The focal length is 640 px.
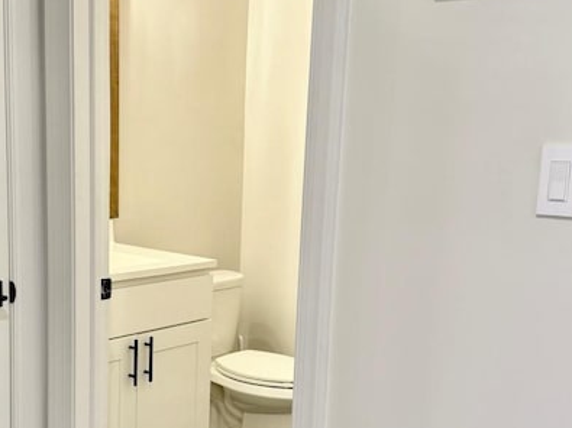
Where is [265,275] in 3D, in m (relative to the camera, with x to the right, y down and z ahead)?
(-0.09, 0.28, 2.99)

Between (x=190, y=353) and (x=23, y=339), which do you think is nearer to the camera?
(x=23, y=339)

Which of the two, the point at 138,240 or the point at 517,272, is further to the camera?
the point at 138,240

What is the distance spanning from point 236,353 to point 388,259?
165 cm

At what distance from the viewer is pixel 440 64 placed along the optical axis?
3.83 ft

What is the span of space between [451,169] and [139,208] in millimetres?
1666

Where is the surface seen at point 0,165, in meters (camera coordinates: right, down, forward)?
(-0.71, -0.12, 1.58)

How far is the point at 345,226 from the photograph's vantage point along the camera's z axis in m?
1.30

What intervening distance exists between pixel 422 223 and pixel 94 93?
0.94 metres

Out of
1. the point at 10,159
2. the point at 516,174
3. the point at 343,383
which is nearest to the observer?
the point at 516,174

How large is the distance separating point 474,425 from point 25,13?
4.56 ft

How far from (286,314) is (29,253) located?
57.4 inches

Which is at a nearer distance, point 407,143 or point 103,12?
point 407,143

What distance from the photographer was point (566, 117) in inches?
42.2

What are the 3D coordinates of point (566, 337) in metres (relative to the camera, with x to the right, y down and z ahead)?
(0.48, 0.21, 1.12)

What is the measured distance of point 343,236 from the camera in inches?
51.4

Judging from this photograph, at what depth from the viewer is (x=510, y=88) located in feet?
3.65

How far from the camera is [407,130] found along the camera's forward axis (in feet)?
3.98

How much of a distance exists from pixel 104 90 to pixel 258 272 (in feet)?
4.91

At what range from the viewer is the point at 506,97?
3.67 ft

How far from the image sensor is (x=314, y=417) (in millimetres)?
1364

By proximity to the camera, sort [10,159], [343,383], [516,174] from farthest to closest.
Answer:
[10,159]
[343,383]
[516,174]

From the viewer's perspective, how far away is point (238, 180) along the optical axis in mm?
3034
